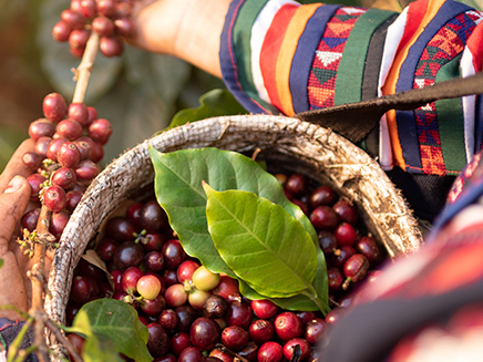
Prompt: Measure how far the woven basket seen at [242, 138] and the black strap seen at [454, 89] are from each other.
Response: 19.1 cm

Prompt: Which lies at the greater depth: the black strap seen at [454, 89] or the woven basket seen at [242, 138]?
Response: the woven basket

